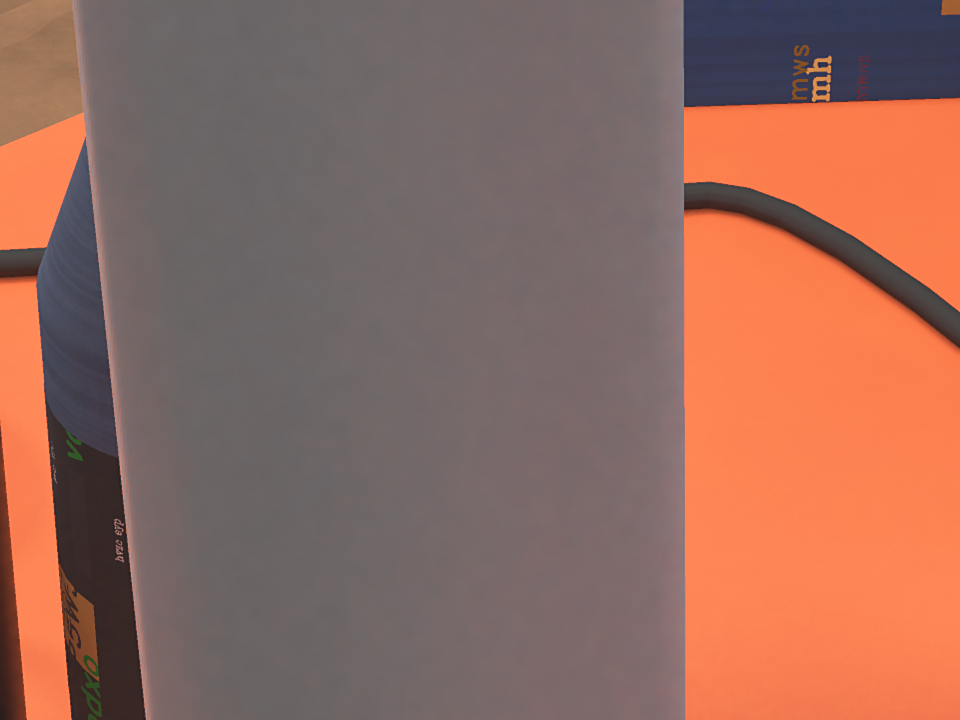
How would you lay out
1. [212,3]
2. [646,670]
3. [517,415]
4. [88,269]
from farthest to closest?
[88,269]
[646,670]
[517,415]
[212,3]

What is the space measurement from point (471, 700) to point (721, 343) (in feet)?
1.830

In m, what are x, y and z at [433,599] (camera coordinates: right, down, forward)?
(-0.005, 0.026, 0.474)

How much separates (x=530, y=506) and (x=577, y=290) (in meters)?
0.027

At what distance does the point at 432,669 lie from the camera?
1.576 feet

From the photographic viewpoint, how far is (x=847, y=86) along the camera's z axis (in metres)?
1.123

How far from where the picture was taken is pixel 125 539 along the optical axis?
2.685 ft

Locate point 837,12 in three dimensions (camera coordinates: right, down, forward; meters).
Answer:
(0.092, -0.089, 1.110)

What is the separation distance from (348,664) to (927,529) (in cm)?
51.0

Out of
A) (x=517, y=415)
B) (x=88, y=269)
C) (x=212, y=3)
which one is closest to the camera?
(x=212, y=3)

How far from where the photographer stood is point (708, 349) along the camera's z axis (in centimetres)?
103.5

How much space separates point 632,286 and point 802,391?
558mm

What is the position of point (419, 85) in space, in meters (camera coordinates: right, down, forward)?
(-0.006, -0.028, 0.434)

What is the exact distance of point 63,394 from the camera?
31.91 inches

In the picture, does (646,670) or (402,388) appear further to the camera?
(646,670)

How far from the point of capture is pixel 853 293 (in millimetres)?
1054

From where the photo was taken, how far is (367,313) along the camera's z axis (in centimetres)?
45.1

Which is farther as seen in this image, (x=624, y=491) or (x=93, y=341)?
(x=93, y=341)

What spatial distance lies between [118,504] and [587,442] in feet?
1.158

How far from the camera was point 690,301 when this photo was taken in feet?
3.451

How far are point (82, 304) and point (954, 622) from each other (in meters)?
0.244

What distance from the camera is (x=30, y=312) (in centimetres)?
105.0
